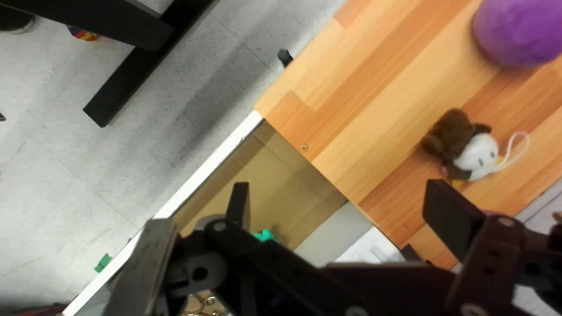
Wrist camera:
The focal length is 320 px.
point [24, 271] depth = 1.009 m.
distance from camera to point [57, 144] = 0.928 m.
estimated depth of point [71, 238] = 0.978 m.
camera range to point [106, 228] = 0.966 m.
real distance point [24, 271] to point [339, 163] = 1.158 m.
